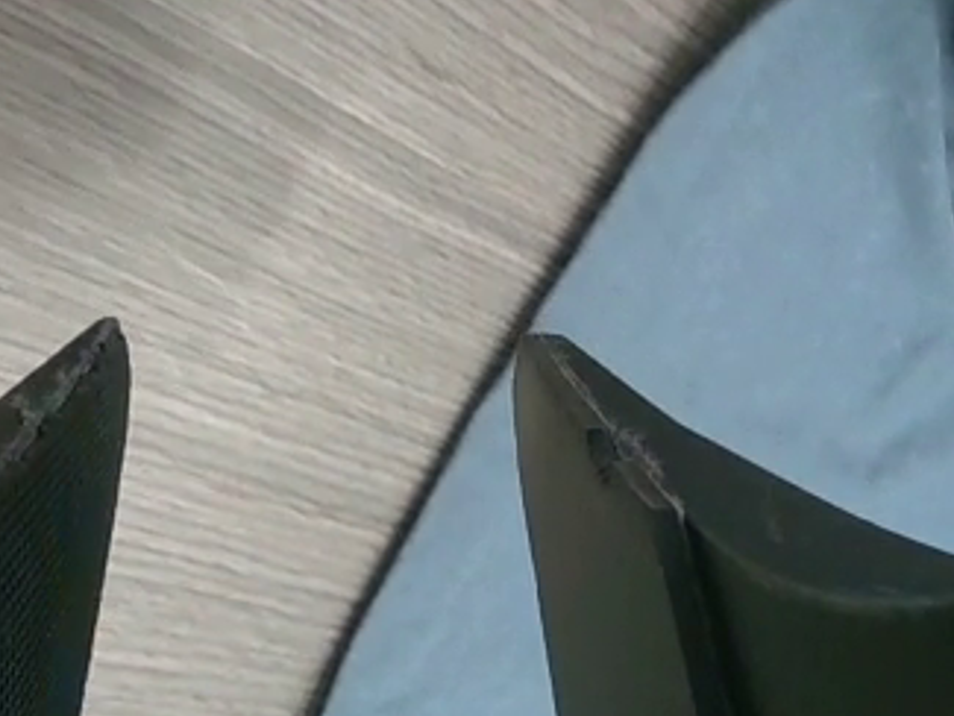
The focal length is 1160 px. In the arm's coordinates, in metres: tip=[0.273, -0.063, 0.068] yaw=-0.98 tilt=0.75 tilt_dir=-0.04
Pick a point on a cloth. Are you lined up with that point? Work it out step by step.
Cloth: pixel (943, 253)
Going straight down, the gripper lands at: (171, 231)
Offset right in the picture ≈ 0.210 m
Offset up in the picture ≈ -0.037 m
Picture right, in the arm's axes = (cos(yaw), sin(yaw)) = (cos(-0.98), sin(-0.98)) = (0.557, -0.830)
Picture up, in the arm's axes = (-sin(yaw), cos(yaw)) = (0.830, 0.557)
Move = offset right × picture right + offset up × picture up = 0.210 × (0.557, -0.830) + (-0.037) × (0.830, 0.557) = (0.086, -0.195) m
Target = tip + move = (0.273, -0.063) + (0.086, -0.195) = (0.359, -0.258) m
Distance to move = √(0.086² + (-0.195)²) = 0.213 m
Lined up (within 0.02 m)? 0.213 ≥ 0.02, so no
